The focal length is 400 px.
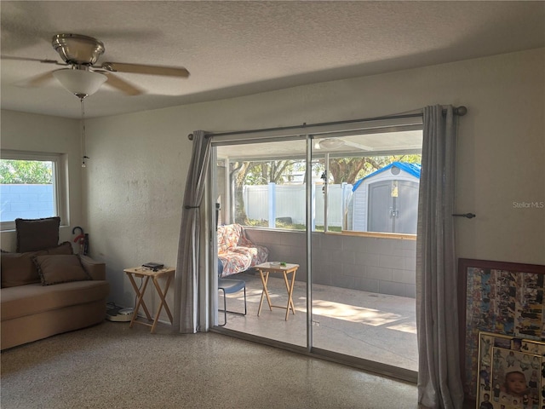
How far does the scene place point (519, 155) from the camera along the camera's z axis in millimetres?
2592

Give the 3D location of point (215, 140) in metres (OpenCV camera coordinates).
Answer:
(-0.58, -0.65, 4.04)

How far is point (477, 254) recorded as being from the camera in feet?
9.04

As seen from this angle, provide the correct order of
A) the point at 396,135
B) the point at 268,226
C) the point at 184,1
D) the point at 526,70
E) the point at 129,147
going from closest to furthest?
the point at 184,1 → the point at 526,70 → the point at 396,135 → the point at 268,226 → the point at 129,147

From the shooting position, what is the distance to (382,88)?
10.1 feet

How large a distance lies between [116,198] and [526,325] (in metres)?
4.30

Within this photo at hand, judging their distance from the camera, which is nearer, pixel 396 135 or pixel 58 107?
pixel 396 135

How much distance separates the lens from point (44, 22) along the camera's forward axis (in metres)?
2.07

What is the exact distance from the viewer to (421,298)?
9.33 feet

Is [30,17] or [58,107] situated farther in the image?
[58,107]

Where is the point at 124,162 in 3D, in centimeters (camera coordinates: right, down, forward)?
(-175, -50, 477)

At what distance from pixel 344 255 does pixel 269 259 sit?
80 cm

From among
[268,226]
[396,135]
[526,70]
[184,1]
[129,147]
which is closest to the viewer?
[184,1]

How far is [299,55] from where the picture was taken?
2623mm

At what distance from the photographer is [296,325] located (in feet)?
12.9

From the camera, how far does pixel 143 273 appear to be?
412 centimetres

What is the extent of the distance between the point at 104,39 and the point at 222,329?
293 centimetres

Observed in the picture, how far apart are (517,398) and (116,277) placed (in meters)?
4.25

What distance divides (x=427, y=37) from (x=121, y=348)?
140 inches

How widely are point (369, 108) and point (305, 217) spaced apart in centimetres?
110

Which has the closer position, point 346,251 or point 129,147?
point 346,251

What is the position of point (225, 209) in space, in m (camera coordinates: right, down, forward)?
(-0.49, 0.05, 4.18)

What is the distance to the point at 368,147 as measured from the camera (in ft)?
10.8
